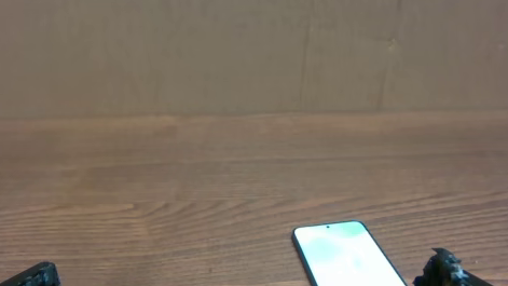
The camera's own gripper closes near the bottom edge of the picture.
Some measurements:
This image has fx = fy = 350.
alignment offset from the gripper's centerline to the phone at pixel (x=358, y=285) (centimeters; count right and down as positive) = [+10.4, +14.6]
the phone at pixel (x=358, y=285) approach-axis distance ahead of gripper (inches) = 5.5
